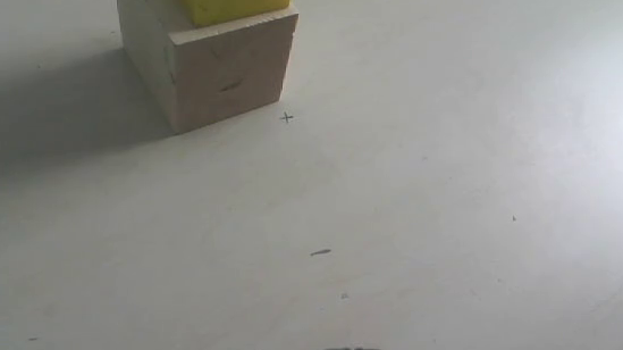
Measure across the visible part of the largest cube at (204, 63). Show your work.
Physical size: about 9.7 cm
Edges: (135, 63), (286, 63)
Apparent size = 286 - 135 = 151 px
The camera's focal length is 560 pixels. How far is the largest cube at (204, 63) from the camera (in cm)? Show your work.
Depth = focal length * physical size / apparent size = 560 * 9.7 / 151 = 36.0 cm
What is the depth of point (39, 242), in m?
0.312
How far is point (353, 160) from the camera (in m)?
0.392
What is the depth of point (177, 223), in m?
0.338
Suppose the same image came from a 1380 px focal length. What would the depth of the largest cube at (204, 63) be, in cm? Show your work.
Depth = focal length * physical size / apparent size = 1380 * 9.7 / 151 = 88.6 cm
